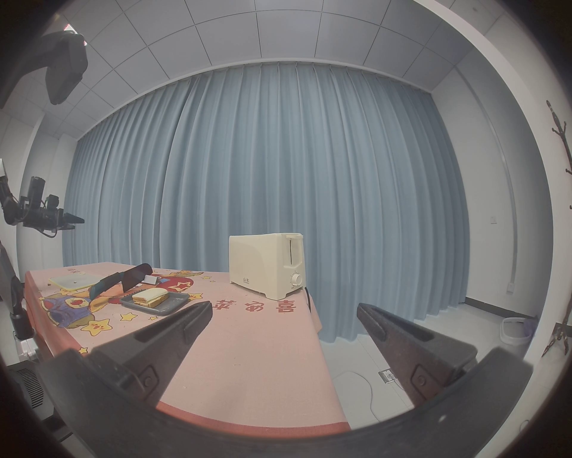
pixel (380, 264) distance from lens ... 44.1 inches
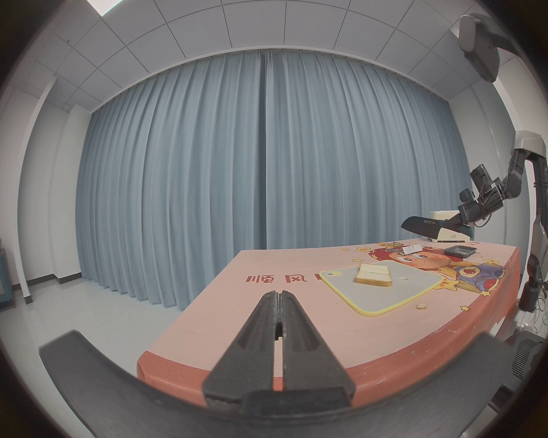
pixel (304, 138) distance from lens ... 45.7 inches
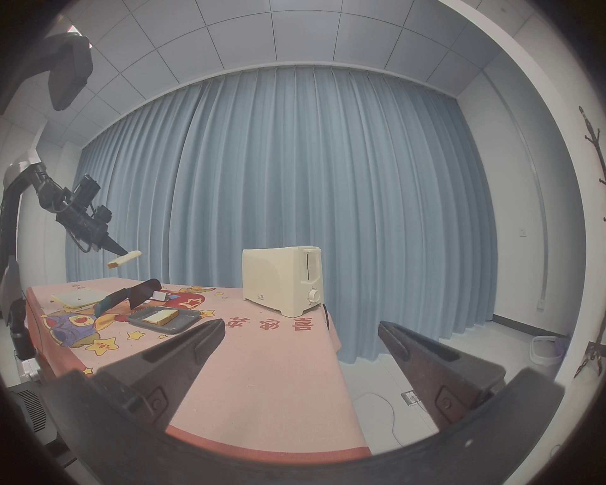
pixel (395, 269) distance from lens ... 44.5 inches
